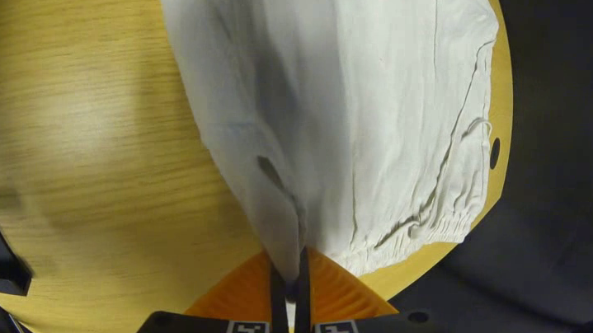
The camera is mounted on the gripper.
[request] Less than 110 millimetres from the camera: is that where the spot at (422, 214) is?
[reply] no
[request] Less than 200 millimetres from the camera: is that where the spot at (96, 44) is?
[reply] yes
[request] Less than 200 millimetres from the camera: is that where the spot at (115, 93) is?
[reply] yes
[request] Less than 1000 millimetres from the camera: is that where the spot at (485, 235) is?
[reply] yes
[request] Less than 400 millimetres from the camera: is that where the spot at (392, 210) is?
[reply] yes
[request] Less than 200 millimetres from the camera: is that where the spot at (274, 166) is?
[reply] yes
